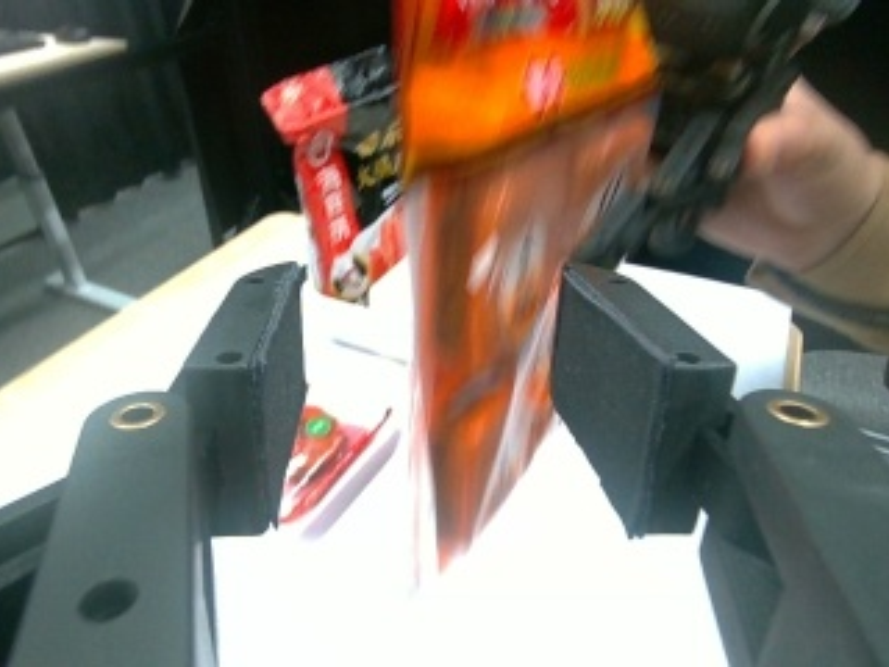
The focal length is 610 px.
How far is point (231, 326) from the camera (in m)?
0.088
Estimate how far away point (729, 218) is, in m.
0.308
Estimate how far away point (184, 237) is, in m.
2.225
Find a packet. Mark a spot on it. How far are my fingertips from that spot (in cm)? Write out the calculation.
Where the fingertips would meet: at (418, 308), depth ≈ 10.8 cm
Packet: at (331, 109), depth ≈ 41.0 cm
Ahead = object depth - fingertip depth = 41.0 - 10.8 = 30.2 cm
Right of the fingertips ≈ -4.5 cm
Down from the fingertips ≈ -14.8 cm
Total distance = √(ahead² + right² + down²) = √(30.2² + (-4.5)² + (-14.8)²) = 33.9 cm
